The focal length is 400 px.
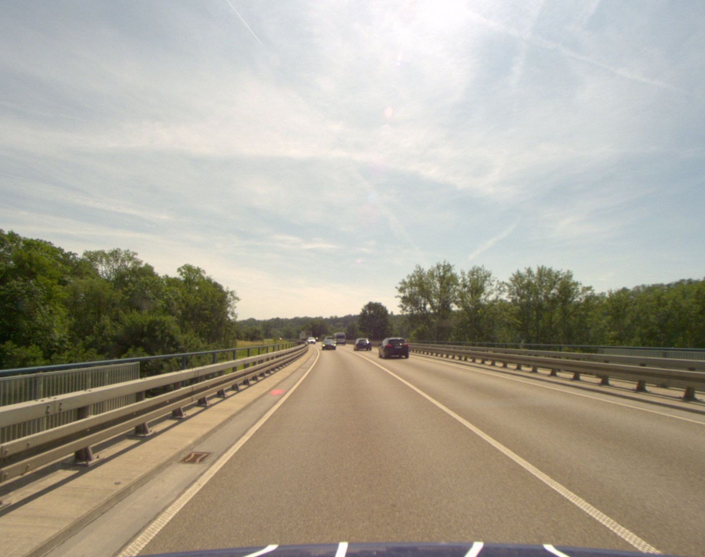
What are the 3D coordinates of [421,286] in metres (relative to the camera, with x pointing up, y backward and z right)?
(-1.83, -80.67, 13.74)

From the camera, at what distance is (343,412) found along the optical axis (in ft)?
28.1

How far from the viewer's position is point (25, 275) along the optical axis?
165 feet

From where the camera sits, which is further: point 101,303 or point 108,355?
point 101,303

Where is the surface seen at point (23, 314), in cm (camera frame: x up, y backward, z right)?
(-482, -5236, -4395)

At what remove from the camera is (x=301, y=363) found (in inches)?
957

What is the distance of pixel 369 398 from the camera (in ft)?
34.2

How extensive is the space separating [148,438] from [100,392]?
1107 millimetres

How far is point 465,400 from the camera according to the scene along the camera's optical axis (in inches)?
382

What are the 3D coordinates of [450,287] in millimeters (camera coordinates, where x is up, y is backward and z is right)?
(-1957, -78623, 18929)

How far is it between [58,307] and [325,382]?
53.4m

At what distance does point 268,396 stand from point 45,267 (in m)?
54.1

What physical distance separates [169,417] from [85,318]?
7810 centimetres

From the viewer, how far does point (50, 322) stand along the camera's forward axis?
47.0 metres

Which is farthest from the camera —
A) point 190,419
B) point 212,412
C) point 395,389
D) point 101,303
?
point 101,303

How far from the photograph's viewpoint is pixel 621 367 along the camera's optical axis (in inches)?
454

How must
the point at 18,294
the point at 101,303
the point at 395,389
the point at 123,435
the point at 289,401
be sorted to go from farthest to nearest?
1. the point at 101,303
2. the point at 18,294
3. the point at 395,389
4. the point at 289,401
5. the point at 123,435

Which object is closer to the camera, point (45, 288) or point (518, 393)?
point (518, 393)

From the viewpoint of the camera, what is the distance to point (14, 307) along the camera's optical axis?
4564cm

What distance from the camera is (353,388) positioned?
1267 centimetres

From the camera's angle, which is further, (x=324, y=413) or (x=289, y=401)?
(x=289, y=401)

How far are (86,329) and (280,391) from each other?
76.8m

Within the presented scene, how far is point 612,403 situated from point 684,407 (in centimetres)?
128
